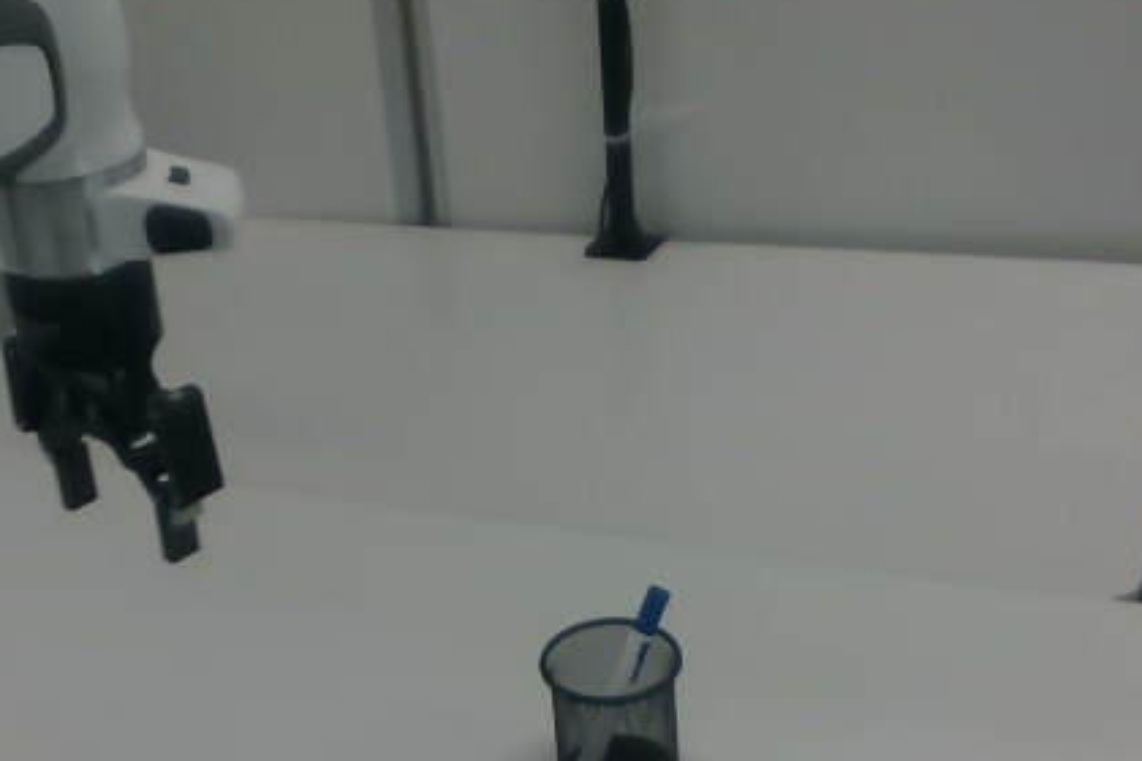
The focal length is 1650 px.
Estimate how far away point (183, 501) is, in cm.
84.8
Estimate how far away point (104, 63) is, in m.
0.759
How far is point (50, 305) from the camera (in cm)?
81.3
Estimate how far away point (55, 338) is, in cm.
82.3
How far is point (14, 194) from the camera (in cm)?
77.6
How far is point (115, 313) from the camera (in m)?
0.822
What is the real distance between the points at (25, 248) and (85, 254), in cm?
2.8
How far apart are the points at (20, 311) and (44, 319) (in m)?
0.018
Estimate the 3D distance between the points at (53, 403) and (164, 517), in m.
0.088
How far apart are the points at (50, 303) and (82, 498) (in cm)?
16.6
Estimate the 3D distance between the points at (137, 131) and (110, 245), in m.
0.058
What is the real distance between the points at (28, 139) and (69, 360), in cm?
13.6
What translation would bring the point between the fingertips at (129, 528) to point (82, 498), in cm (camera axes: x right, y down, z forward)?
-3.1, -1.8, 2.5
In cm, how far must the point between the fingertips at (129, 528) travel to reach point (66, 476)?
4.9
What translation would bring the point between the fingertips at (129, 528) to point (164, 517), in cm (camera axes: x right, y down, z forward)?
2.7, -0.4, -5.1
